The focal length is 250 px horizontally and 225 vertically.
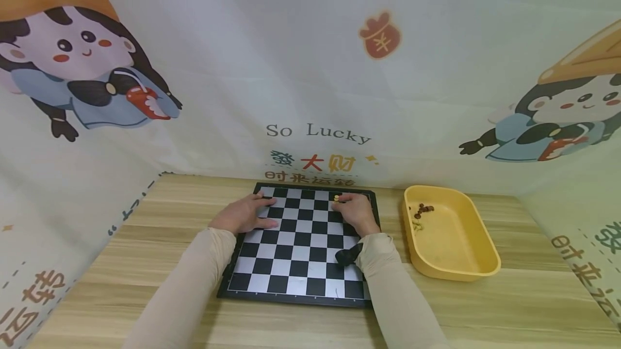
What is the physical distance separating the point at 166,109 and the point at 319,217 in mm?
419

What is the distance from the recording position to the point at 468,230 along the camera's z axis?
57.7 centimetres

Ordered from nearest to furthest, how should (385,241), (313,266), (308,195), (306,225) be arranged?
1. (385,241)
2. (313,266)
3. (306,225)
4. (308,195)

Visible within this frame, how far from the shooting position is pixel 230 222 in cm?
44.7

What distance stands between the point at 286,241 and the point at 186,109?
0.363 m

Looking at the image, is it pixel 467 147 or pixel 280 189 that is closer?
pixel 467 147

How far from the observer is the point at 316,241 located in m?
0.543

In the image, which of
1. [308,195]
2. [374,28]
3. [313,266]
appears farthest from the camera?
[308,195]

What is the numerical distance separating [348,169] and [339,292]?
0.987 feet

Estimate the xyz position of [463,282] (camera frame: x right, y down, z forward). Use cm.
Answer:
(29.2, 24.3, 50.3)

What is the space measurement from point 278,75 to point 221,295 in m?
0.440

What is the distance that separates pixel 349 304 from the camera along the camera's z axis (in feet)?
1.491

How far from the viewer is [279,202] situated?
0.620 meters

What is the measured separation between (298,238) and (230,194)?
0.241 meters

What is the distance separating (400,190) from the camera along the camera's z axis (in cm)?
70.2

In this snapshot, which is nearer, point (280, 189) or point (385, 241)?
point (385, 241)

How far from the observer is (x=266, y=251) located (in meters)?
0.518

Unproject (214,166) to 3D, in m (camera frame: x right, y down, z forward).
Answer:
(-0.276, -0.020, 0.669)

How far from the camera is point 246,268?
48.6 centimetres

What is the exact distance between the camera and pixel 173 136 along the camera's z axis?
1.911 ft

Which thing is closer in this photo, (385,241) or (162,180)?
(385,241)

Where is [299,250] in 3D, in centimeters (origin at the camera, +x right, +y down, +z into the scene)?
(-3.8, 18.0, 52.4)

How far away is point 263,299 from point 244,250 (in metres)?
0.116
